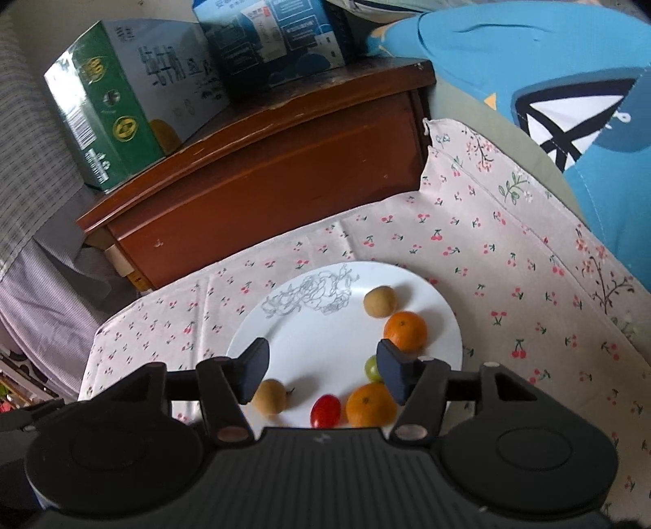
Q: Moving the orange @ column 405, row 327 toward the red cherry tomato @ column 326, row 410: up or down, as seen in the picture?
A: down
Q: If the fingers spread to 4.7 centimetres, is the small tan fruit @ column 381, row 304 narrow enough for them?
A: yes
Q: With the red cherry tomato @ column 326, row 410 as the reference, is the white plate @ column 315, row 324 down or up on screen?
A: up
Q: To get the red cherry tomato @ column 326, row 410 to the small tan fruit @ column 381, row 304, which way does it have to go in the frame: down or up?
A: up
